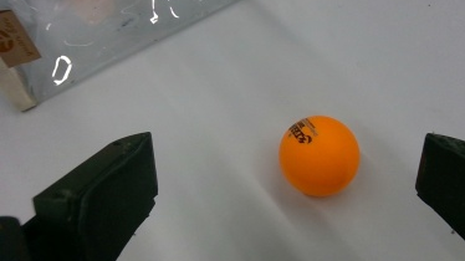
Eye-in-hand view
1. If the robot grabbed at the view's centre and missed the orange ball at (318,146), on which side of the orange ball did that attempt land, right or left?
Left
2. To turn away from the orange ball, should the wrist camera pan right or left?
Left
